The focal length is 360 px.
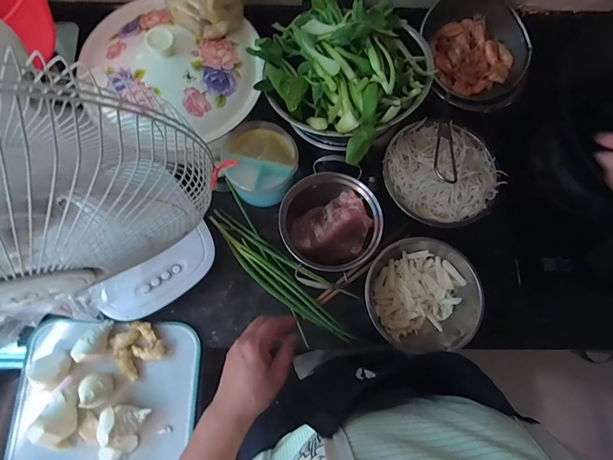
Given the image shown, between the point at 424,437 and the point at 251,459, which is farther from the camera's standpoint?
the point at 251,459

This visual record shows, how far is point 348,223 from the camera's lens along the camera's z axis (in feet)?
1.85

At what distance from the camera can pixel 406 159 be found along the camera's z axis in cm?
60.2

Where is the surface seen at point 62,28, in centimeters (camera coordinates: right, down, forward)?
(-43.0, -35.5, 61.4)

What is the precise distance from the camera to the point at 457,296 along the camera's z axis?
1.961 ft

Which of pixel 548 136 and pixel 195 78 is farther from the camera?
pixel 548 136

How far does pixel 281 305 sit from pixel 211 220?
19.5cm

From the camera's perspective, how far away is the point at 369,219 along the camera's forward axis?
577 mm

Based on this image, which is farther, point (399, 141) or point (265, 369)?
point (399, 141)

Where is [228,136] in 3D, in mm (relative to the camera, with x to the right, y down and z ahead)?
(-124, -149, 562)

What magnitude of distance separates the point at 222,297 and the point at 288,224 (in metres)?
0.17

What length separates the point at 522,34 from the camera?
0.63 meters

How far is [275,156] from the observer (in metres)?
0.62

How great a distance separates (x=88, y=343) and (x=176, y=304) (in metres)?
0.14

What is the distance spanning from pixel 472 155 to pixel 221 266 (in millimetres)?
471

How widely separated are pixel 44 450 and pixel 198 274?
0.34m

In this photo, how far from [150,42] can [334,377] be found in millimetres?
533

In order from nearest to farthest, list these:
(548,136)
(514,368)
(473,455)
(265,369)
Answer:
(473,455)
(265,369)
(548,136)
(514,368)

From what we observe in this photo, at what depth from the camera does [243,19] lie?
564 mm

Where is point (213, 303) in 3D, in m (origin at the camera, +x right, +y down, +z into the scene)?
(-0.157, 0.124, 0.598)

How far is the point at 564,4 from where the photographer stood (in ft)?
2.11

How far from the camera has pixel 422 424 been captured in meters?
0.28

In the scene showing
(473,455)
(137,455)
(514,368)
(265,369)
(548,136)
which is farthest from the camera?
(514,368)
